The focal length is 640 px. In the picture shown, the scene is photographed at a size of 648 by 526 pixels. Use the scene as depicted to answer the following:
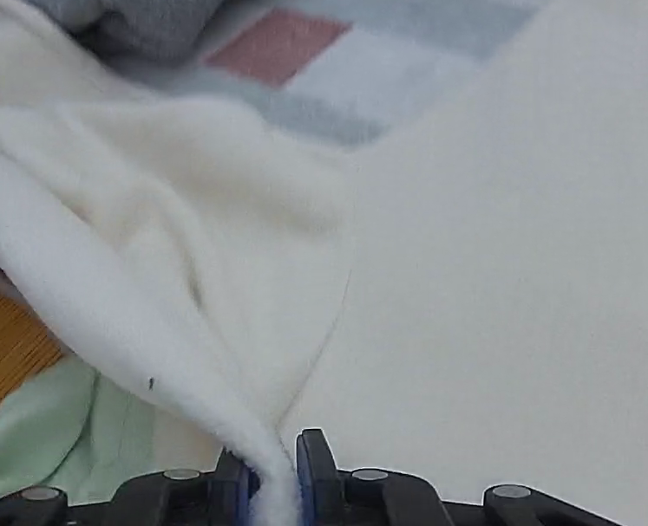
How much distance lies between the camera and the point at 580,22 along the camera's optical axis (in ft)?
0.959

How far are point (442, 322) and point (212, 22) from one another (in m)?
0.290

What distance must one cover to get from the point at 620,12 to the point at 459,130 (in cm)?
12.5

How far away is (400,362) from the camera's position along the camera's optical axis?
188 millimetres

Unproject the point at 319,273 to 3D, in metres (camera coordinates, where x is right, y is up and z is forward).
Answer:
(-0.001, -0.003, 0.207)

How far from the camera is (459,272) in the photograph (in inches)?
8.58

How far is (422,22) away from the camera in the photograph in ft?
1.127

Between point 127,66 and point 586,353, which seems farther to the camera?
point 127,66

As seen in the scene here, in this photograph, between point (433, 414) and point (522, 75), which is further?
point (522, 75)

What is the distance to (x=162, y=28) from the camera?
1.179 ft

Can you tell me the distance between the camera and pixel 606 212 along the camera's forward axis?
0.221m

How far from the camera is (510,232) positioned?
22.6 centimetres

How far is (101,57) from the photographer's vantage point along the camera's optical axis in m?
0.399

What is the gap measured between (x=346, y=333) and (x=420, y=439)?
0.135ft

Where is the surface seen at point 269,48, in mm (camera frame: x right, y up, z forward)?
(-31, 128, 366)

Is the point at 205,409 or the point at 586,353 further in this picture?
the point at 586,353

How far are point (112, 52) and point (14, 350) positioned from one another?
217 mm
